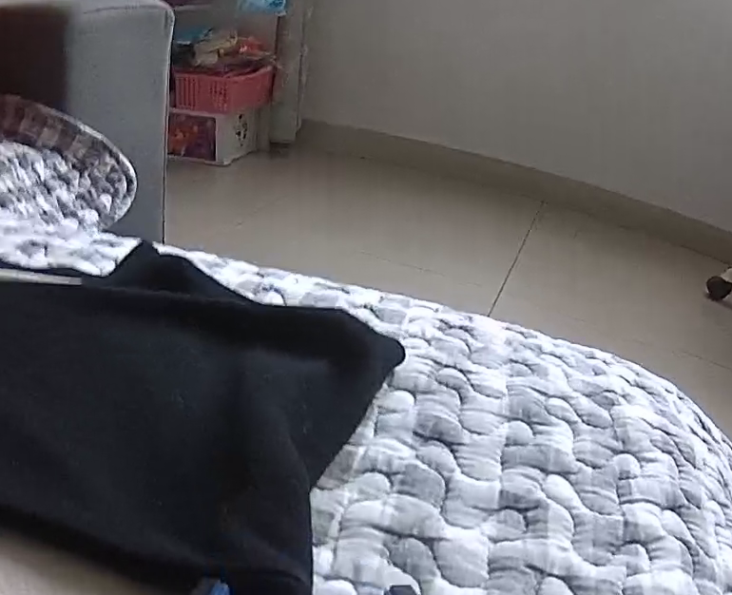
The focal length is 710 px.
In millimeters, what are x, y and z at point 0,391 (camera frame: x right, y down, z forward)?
(-129, 29, 225)

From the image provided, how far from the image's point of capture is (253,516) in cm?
18.8

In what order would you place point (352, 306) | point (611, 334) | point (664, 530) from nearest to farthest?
point (664, 530), point (352, 306), point (611, 334)

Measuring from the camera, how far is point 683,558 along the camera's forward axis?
8.58 inches

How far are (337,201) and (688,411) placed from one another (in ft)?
5.072

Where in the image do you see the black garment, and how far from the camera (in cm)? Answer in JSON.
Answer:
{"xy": [28, 387], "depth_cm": 23.0}

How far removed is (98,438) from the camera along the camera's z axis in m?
0.213

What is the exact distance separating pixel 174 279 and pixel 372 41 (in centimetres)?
196.2

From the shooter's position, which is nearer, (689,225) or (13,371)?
(13,371)

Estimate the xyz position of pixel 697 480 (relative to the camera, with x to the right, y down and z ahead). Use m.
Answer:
(0.139, 0.070, 0.264)

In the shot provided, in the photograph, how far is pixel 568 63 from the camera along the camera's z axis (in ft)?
6.376

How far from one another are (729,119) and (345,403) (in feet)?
6.535

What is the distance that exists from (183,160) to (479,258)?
3.079ft

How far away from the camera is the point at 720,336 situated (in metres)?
1.461

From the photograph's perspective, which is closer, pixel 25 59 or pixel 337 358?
pixel 337 358

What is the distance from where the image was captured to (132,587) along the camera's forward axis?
6.66 inches

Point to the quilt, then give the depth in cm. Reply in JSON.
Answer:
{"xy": [533, 481], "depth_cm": 24.3}

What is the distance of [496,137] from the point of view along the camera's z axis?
2.094 meters

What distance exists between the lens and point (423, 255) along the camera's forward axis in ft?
5.183
